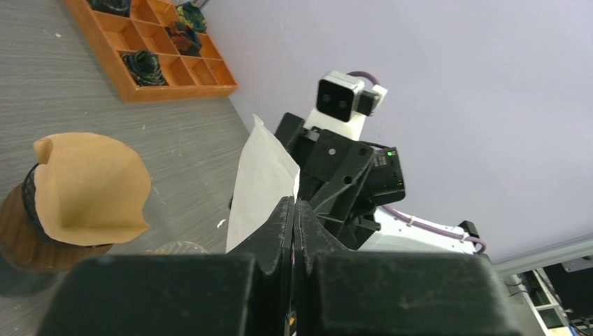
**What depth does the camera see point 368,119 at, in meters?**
About 0.771 m.

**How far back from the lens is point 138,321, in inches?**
The camera is 1.2 in from point 138,321.

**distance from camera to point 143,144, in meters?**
I'd say 0.577 m.

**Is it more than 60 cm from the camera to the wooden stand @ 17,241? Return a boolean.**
false

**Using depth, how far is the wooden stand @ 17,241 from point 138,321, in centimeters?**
It's about 32.3 cm.

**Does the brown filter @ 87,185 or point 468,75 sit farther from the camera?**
My answer is point 468,75.

